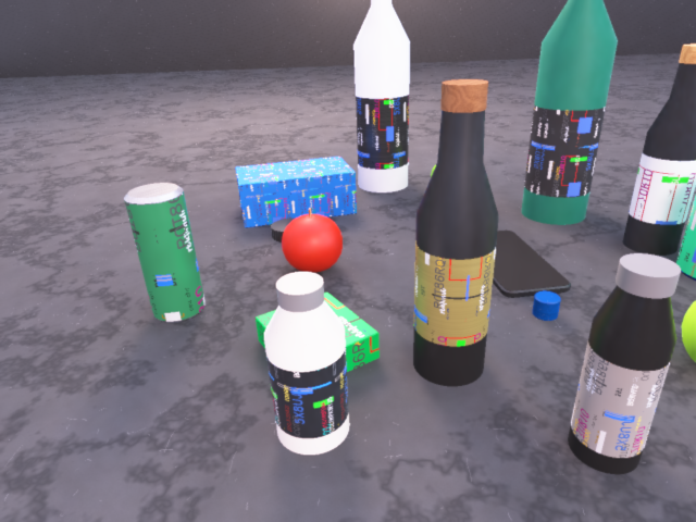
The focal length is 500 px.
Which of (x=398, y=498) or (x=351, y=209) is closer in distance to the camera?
(x=398, y=498)

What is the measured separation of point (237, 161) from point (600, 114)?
2.350 feet

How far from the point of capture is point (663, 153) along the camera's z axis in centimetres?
55.2

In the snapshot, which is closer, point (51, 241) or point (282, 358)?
point (282, 358)

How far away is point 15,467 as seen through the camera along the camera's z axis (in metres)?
0.347

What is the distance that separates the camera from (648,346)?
278 mm

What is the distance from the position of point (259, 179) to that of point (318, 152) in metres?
0.424

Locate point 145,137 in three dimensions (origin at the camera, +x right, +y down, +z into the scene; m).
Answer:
(-0.550, -0.335, 1.346)

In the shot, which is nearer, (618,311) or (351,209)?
(618,311)

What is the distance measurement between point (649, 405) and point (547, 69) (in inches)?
18.60

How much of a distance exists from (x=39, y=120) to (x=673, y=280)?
1.924 metres

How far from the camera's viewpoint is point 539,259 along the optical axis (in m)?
0.582

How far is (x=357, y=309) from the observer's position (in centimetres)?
51.5

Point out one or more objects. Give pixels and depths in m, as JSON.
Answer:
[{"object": "can", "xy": [165, 250], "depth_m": 0.467}, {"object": "phone", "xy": [523, 269], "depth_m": 0.562}, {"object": "bottle", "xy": [625, 365], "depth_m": 0.287}]

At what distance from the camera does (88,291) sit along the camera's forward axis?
1.879 feet

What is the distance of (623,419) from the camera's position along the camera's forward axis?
30.1cm

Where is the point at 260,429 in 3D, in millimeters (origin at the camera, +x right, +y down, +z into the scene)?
(-65, 125, 370)

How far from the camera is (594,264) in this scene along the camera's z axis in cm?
58.2
